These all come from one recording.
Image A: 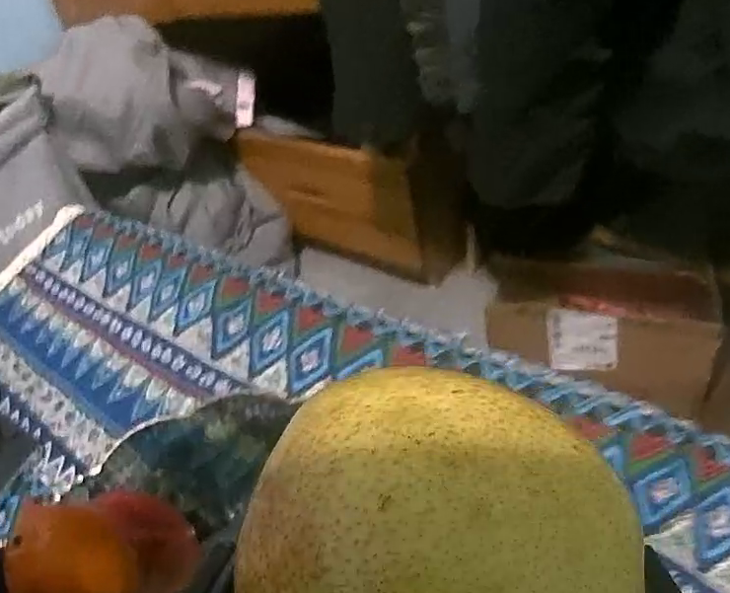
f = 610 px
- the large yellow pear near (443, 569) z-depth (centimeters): 7.8
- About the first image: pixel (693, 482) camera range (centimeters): 23.9
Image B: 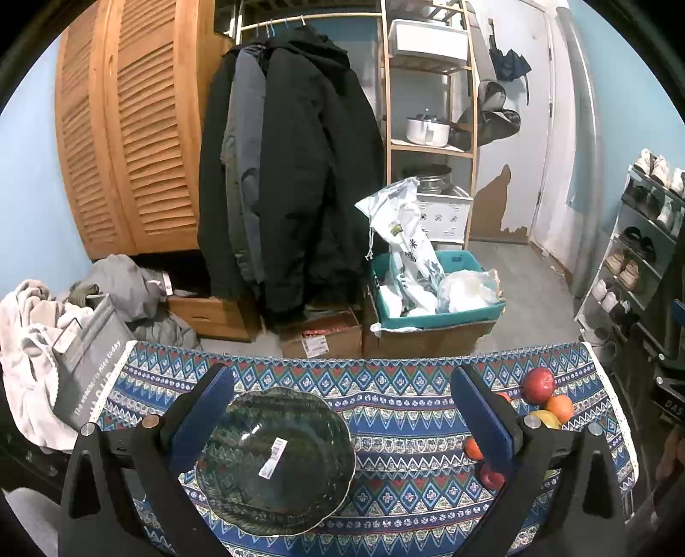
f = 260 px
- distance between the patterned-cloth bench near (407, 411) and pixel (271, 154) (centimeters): 57.3
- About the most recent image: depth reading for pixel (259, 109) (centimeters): 48.0
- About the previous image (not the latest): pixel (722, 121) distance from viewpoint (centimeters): 44.9
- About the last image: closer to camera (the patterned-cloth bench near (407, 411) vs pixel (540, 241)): patterned-cloth bench near (407, 411)
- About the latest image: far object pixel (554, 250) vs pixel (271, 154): pixel (554, 250)
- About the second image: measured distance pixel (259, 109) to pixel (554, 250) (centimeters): 197.7
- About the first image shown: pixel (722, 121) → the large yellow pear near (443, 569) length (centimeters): 51.2
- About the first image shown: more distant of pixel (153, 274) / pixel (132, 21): pixel (132, 21)
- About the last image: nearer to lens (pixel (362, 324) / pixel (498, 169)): pixel (362, 324)
